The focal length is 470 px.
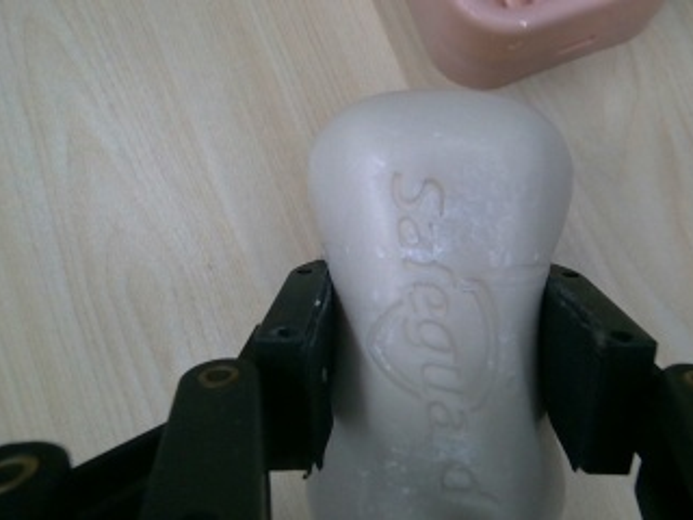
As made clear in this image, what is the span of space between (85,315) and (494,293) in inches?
5.64

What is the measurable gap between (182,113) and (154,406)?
0.323 feet

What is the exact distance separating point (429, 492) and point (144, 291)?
12.5 cm

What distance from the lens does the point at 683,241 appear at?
0.153 m

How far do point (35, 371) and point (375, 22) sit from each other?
0.164 metres

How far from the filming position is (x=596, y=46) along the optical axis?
155mm

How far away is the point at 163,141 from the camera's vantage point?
0.541 feet

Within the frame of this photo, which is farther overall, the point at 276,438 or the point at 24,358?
the point at 24,358

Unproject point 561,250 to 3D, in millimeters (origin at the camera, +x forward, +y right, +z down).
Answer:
(155, 73, -3)

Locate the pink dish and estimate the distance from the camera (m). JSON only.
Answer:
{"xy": [531, 37], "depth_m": 0.134}

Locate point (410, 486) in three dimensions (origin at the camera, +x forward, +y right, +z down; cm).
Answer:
(6.9, 1.0, 3.4)

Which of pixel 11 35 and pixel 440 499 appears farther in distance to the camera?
pixel 11 35

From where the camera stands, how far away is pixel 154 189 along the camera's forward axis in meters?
0.164

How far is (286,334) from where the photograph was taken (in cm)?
7.1

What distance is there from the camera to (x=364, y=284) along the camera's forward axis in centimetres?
7.3

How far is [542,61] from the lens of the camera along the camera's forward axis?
0.151m

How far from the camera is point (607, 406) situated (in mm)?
65

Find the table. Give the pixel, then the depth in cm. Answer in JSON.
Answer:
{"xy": [122, 163], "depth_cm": 16.5}
